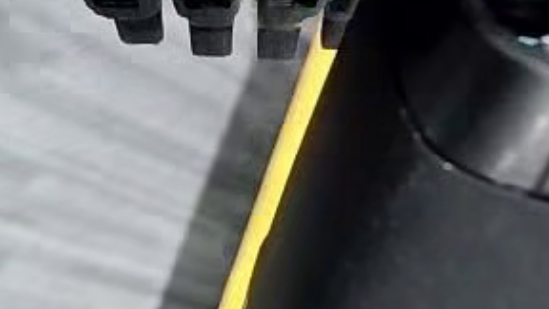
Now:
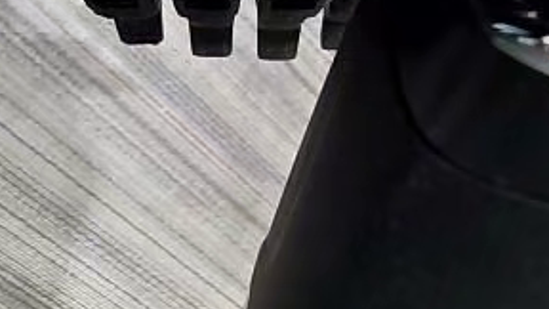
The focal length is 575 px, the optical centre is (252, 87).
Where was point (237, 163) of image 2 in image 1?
out of view
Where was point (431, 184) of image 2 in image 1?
on the gripper
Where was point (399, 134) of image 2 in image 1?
on the gripper
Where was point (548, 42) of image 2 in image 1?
on the gripper
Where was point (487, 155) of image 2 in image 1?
on the gripper
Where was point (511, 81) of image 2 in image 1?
on the gripper
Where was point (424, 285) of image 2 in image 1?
on the gripper
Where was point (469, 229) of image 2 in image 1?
on the gripper
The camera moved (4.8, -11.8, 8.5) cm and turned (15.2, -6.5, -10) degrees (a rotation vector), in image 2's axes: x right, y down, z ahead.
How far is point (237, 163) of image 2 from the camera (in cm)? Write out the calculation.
Match in image 1: out of view, so can't triangulate
Depth ~ 64.7 cm
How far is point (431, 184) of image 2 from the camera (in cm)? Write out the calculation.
Match in image 1: it moves with the camera, so can't triangulate
Depth ~ 6.0 cm
